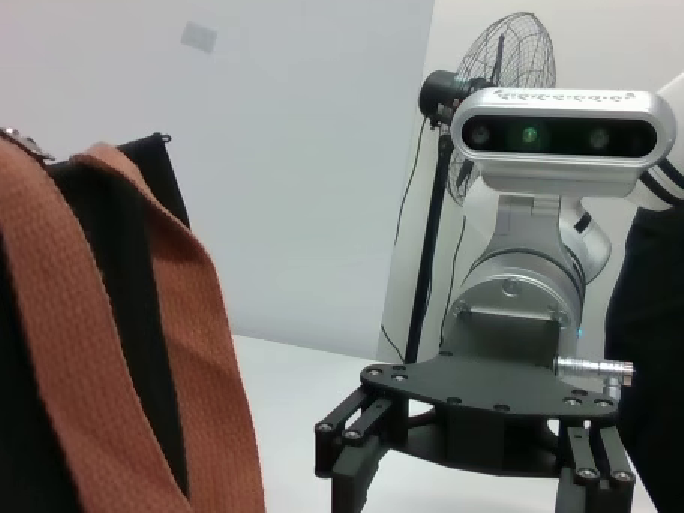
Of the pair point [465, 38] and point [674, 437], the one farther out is point [465, 38].
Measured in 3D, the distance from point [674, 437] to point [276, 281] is 40 centimeters.
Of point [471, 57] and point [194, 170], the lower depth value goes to point [194, 170].
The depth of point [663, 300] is 88 centimeters.
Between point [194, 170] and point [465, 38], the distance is 164 centimeters.
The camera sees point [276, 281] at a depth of 85 centimeters.
